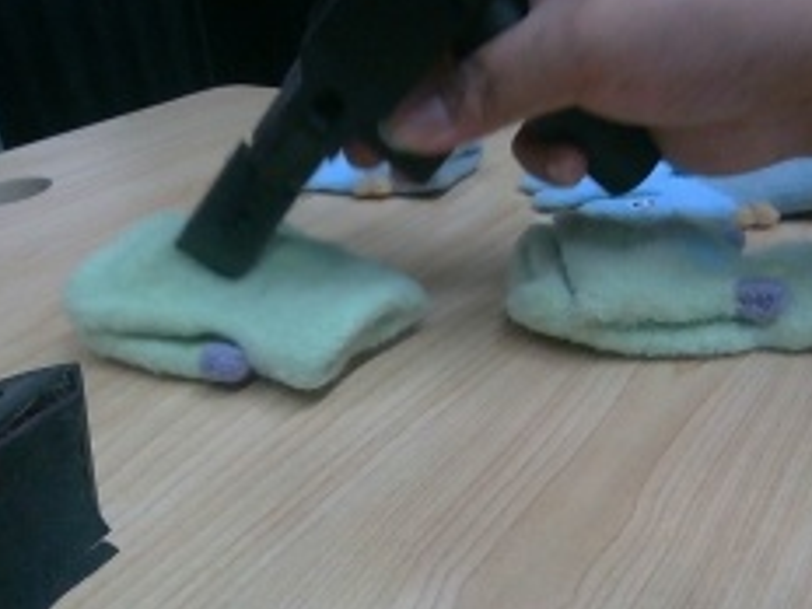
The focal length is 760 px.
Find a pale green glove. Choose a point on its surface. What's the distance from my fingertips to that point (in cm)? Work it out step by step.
Where the fingertips would meet: pixel (456, 422), depth ~ 11.4 cm
Pale green glove: pixel (281, 323), depth ~ 23.8 cm
Ahead = object depth - fingertip depth = 23.8 - 11.4 = 12.4 cm
Right of the fingertips ~ -4.4 cm
Down from the fingertips ~ -2.2 cm
Total distance = sqrt(ahead**2 + right**2 + down**2) = sqrt(12.4**2 + (-4.4)**2 + (-2.2)**2) = 13.3 cm
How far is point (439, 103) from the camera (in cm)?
21.4
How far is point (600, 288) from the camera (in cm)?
23.7
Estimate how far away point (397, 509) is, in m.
0.192
